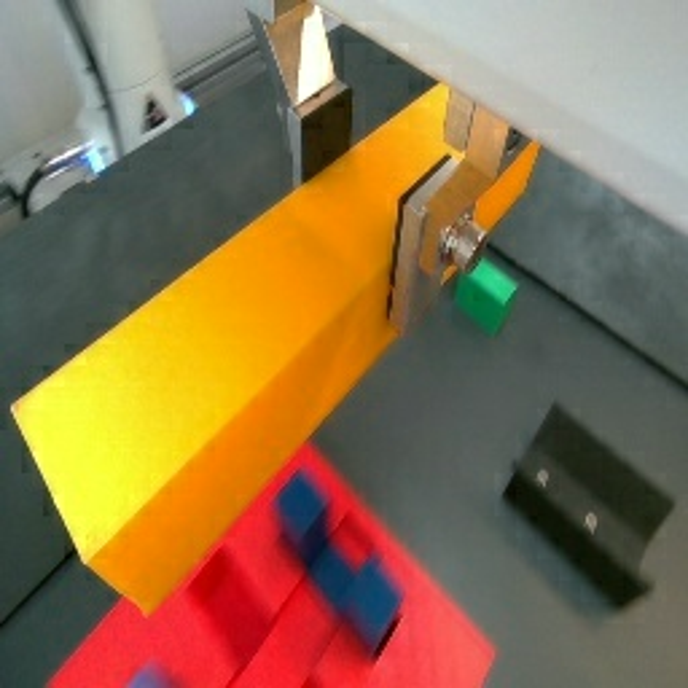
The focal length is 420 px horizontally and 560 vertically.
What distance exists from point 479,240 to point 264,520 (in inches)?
11.22

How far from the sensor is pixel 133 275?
1.352 ft

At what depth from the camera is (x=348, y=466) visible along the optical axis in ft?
1.423

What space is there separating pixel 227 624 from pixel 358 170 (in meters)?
0.314

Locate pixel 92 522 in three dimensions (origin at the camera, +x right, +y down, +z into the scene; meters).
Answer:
(-0.053, 0.029, 0.091)

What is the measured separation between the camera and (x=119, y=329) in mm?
116

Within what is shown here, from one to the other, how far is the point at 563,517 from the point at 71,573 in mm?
444

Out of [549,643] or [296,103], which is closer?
[296,103]

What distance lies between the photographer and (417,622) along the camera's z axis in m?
0.316

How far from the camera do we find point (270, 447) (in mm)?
127

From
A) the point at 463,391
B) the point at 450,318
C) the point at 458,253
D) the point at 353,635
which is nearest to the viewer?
the point at 458,253

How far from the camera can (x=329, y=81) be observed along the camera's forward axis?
14.8 centimetres

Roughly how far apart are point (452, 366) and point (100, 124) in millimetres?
487

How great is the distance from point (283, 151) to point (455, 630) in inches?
16.30

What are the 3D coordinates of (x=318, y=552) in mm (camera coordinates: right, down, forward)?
(-14, 126, 343)

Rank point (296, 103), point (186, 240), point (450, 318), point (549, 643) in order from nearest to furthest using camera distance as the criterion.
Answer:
point (296, 103) → point (549, 643) → point (186, 240) → point (450, 318)

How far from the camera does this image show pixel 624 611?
1.212ft

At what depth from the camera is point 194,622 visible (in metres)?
0.315

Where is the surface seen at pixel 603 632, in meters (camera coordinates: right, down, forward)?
(0.232, 0.186, 0.361)

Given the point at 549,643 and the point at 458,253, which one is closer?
the point at 458,253

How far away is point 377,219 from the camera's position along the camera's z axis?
0.489 feet

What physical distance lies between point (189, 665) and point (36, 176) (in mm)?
538

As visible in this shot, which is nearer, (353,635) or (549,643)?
(353,635)
